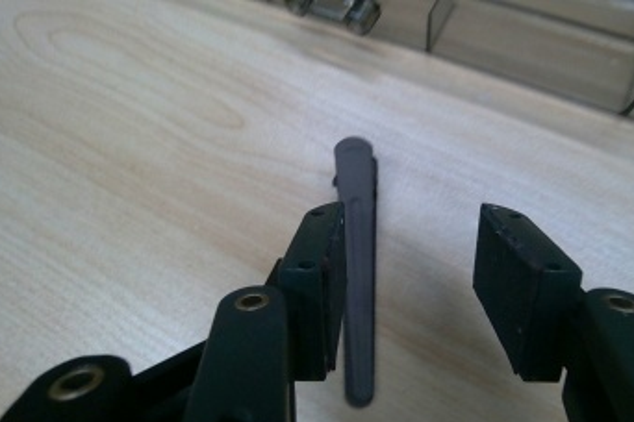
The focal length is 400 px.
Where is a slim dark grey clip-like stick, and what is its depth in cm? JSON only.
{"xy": [356, 258], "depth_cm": 12.3}
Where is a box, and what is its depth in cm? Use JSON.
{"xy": [544, 47], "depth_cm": 12.2}
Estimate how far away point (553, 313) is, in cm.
7.3
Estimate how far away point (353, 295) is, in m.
0.12
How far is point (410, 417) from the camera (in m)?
0.11
